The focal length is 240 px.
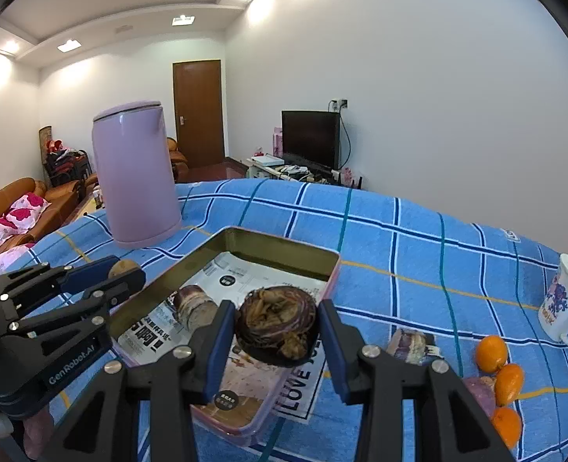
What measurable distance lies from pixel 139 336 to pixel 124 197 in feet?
0.74

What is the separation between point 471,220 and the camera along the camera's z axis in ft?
3.30

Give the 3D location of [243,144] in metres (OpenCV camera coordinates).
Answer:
(-0.623, -1.366, 3.565)

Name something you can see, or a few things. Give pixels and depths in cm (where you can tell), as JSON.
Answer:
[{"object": "blue checked tablecloth", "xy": [418, 258], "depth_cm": 29.9}, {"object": "white printed mug", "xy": [567, 302]}]

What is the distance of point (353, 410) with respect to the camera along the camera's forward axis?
0.454 feet

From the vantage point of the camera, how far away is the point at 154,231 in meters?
0.35

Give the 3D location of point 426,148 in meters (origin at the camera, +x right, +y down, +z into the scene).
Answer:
(0.831, -0.491, 1.167)

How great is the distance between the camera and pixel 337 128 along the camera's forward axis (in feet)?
5.27

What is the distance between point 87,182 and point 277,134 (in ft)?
8.91

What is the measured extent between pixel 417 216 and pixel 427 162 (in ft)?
3.73

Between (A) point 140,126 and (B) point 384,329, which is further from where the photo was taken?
(A) point 140,126

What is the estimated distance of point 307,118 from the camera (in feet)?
6.06

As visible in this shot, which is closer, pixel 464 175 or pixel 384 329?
pixel 384 329

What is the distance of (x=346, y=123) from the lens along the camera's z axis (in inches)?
66.22

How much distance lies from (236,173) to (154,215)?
3.56m

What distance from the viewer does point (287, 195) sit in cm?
39.1

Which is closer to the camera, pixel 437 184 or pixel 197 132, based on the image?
pixel 437 184

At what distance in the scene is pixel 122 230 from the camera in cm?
32.7
